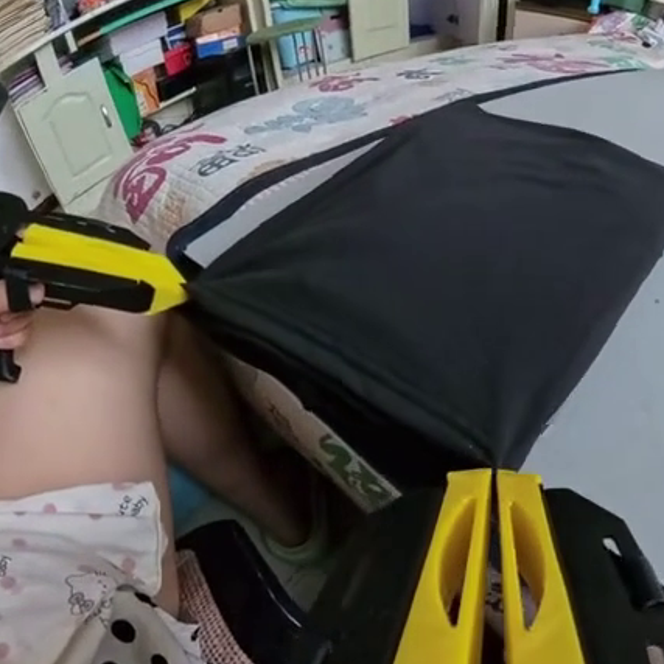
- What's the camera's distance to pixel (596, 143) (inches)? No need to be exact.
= 15
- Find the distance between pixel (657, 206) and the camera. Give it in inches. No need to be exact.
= 12
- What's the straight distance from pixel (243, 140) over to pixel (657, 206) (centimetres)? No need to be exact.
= 60
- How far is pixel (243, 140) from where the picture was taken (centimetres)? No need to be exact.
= 71
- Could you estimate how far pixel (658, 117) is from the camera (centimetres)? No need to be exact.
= 57
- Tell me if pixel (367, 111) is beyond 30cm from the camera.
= Yes
